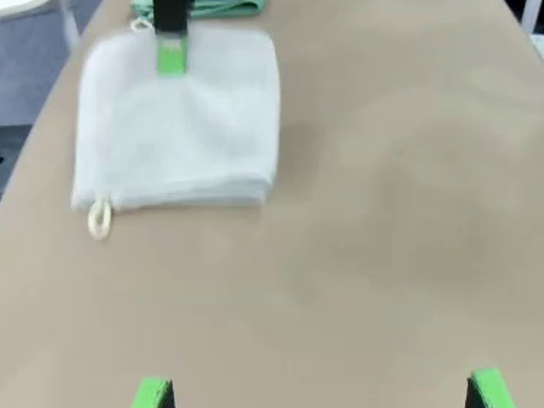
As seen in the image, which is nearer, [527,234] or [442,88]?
[527,234]

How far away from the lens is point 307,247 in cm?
41.8

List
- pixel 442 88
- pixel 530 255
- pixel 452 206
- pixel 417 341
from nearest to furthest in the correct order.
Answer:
pixel 417 341, pixel 530 255, pixel 452 206, pixel 442 88

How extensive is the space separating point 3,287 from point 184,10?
0.272m

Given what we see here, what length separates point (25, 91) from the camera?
2.204 meters

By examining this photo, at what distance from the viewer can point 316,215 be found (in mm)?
439

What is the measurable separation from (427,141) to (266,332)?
0.248m

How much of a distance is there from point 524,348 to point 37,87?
7.688 ft

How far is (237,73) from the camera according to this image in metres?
0.448

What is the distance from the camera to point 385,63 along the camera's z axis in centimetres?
58.5

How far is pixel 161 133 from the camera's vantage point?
17.67 inches

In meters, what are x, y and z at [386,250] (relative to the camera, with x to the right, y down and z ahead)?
(0.090, 0.036, 0.410)

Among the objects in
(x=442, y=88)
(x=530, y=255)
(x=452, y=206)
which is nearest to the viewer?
(x=530, y=255)

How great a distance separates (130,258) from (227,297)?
3.62 inches

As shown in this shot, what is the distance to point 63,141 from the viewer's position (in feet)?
1.752

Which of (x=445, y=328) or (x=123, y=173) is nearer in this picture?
(x=445, y=328)

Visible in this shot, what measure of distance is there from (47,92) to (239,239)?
2.061m

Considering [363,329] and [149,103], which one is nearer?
[363,329]

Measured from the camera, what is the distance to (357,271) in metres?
0.399

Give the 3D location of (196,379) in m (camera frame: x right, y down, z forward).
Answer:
(-0.053, 0.119, 0.349)

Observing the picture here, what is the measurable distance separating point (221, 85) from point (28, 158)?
23.4 centimetres

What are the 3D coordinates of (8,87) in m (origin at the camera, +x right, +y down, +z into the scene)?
(-1.242, -0.561, 2.253)

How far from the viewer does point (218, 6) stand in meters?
0.674
